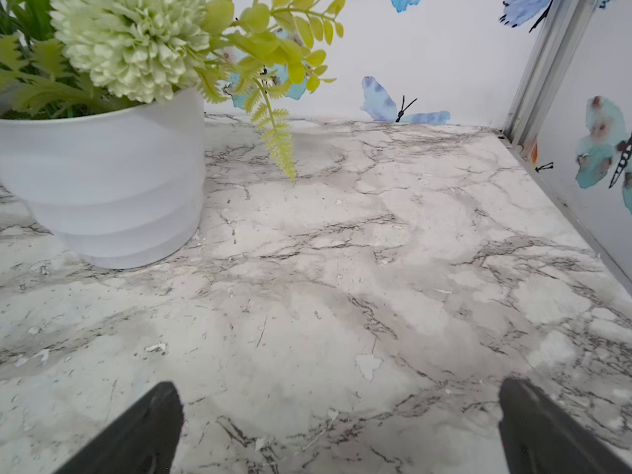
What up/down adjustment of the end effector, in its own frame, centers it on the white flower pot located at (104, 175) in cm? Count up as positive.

2.5

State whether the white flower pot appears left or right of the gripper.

left

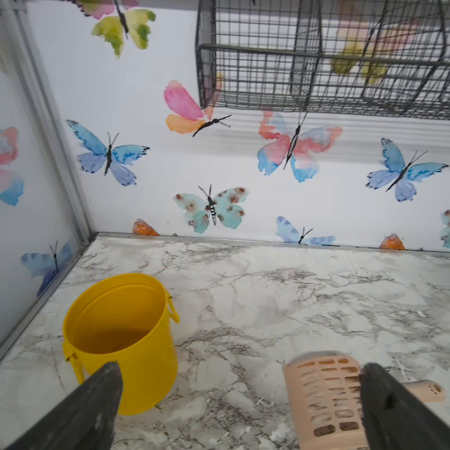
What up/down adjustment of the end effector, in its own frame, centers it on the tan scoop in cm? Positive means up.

-19.4

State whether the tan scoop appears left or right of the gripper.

right

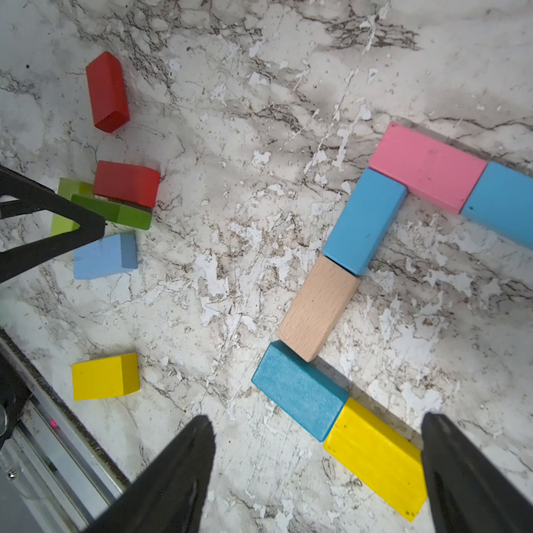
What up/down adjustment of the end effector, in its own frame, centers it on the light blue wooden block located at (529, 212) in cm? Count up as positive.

4.1

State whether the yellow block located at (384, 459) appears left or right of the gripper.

right

